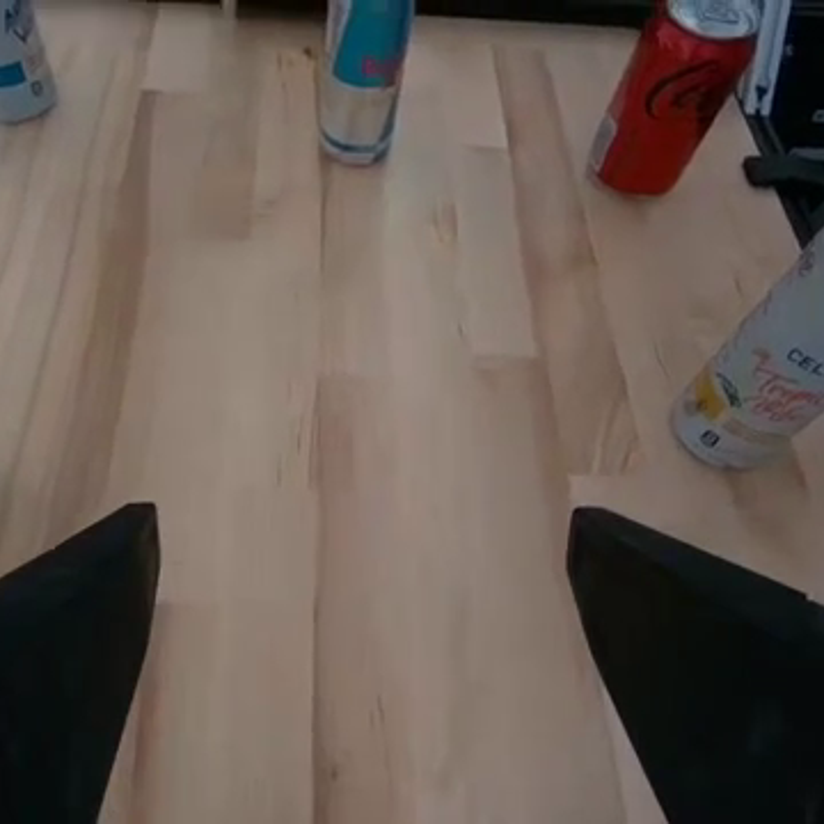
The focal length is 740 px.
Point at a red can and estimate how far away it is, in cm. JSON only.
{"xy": [694, 44], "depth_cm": 43.7}
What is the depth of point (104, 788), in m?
0.09
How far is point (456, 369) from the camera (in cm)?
44.7
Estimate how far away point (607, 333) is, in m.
0.47
